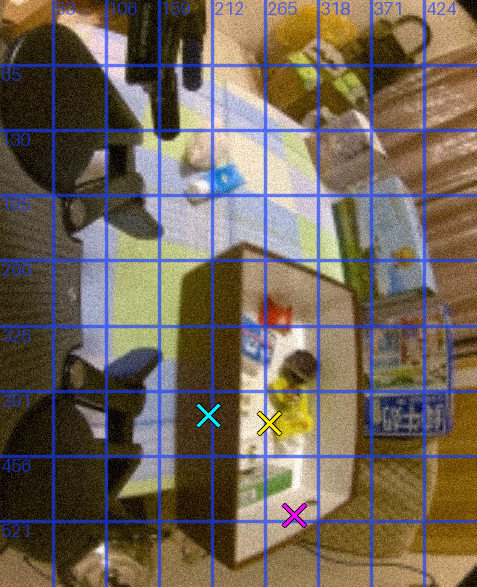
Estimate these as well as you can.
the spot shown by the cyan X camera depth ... 0.25 metres.
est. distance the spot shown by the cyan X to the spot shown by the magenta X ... 0.23 metres.
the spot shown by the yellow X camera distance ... 0.38 metres.
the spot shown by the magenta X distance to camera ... 0.28 metres.
